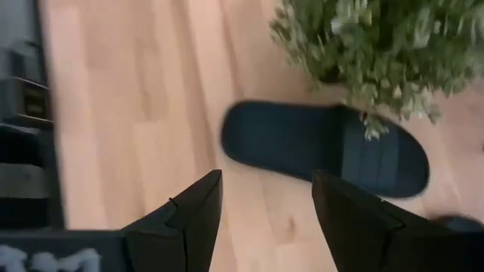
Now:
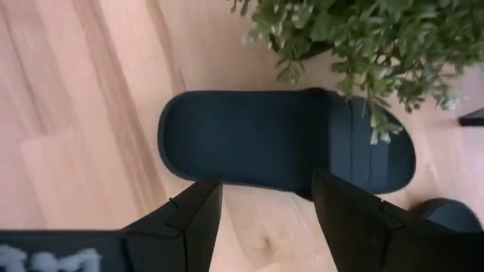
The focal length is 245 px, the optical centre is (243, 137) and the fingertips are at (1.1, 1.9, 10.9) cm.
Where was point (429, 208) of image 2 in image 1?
[446, 220]
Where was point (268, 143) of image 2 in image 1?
[299, 142]
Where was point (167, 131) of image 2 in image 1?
[227, 126]
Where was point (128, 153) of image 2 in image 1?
[198, 140]
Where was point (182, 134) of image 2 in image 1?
[237, 129]
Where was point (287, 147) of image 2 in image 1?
[314, 146]
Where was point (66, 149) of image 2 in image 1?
[159, 133]
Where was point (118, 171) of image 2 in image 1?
[189, 152]
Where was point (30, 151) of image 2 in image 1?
[138, 131]
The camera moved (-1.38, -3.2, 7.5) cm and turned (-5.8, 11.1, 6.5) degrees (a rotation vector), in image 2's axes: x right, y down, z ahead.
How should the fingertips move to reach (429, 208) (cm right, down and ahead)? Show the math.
Match in image 1: (446, 220)
Lens distortion: small
Without the rotation = (446, 220) rotated by (5.8, -11.1, -6.5) degrees = (378, 167)
Disparity in x = 378 − 429 = -51 px
Pixels from centre = 378 − 243 = 135 px
Depth = (focal length × move right − pixels from centre × move ahead) / disparity = (245 × (-1.38) − 135 × 7.5) / (-51) = (-338.1 − 1012.5) / (-51) = -1350.6 / (-51) = 26.5 cm
Right of the camera ≈ 20.4 cm
Down from the camera ≈ 7.8 cm
Offset = (right, down, depth) − fingertips = (20.4, 7.8, 26.5) − (1.1, 1.9, 10.9) = (19.3, 5.9, 15.6) cm
Would closing now pinch that exact spot? no
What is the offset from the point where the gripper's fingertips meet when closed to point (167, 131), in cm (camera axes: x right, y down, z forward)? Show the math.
Match in image 1: (227, 126)
Lens distortion: small
Without the rotation = (227, 126) rotated by (5.8, -11.1, -6.5) degrees = (175, 105)
Disparity in y = 105 − 131 = -26 px
Pixels from centre = 105 − 137 = -32 px
Depth = (focal length × move down − pixels from centre × move ahead) / disparity = (245 × (-3.2) − (-32) × 7.5) / (-26) = (-784 − (-240)) / (-26) = -544 / (-26) = 20.9 cm
Right of the camera = (x − centre x) × depth / focal length = (167 − 243) × 20.9 / 245 = -6.5 cm
Down from the camera = (y − centre y) × depth / focal length = (131 − 137) × 20.9 / 245 = -0.5 cm
Offset = (right, down, depth) − fingertips = (-6.5, -0.5, 20.9) − (1.1, 1.9, 10.9) = (-7.6, -2.4, 10.0) cm
Would closing now pinch that exact spot? no
